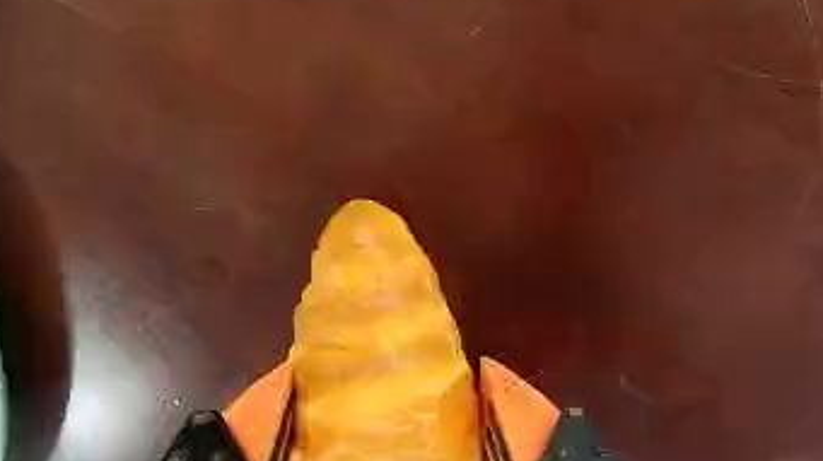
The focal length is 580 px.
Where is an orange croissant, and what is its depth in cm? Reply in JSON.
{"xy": [382, 375], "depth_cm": 16.5}
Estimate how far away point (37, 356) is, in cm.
24.4
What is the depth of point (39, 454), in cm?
26.1
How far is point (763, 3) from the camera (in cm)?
15.0
